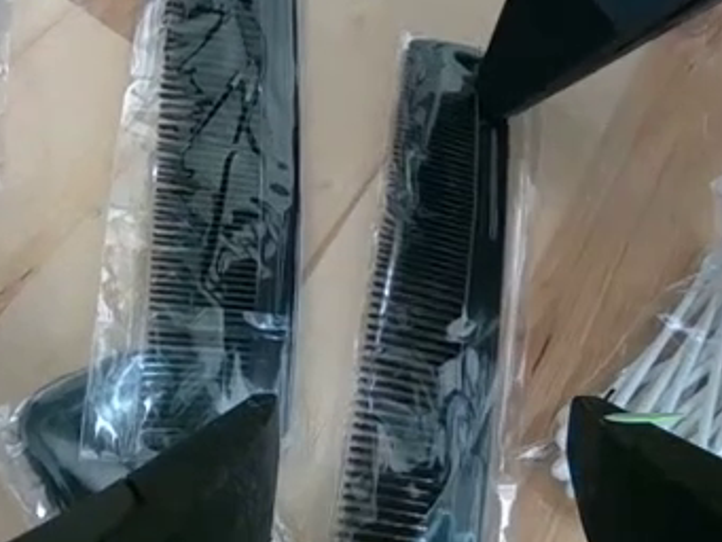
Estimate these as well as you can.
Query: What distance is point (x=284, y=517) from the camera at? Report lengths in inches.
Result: about 5.1 inches
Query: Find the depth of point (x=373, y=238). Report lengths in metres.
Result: about 0.155 metres
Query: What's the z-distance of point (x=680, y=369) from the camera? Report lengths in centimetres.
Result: about 14.9 centimetres
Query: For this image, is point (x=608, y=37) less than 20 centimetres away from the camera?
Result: yes
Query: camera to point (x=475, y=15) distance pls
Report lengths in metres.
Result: about 0.185 metres
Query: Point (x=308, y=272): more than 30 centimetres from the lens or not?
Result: no
